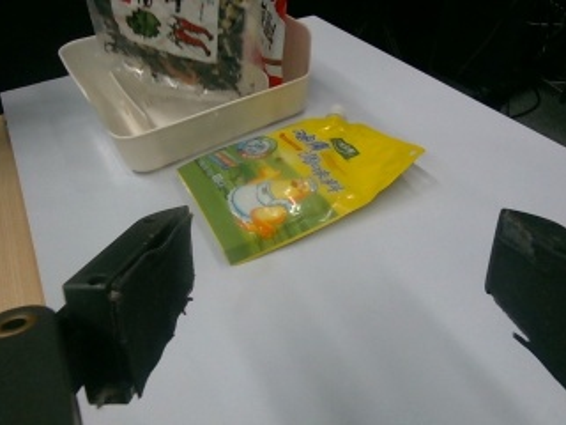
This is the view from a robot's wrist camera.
pixel (x=344, y=239) distance to camera = 322 millimeters.
direct distance pixel (x=20, y=275)–pixel (x=437, y=82) = 512 millimeters.
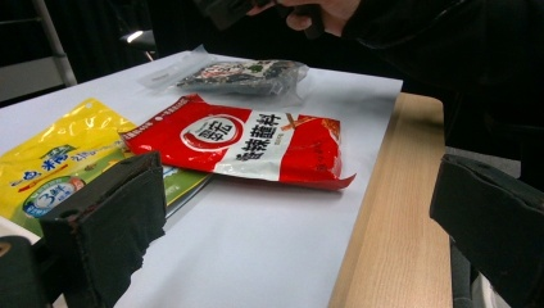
pixel (x=317, y=154) distance to camera = 266 millimeters.
direct distance pixel (x=173, y=27)–pixel (x=158, y=119) = 1284 millimeters.
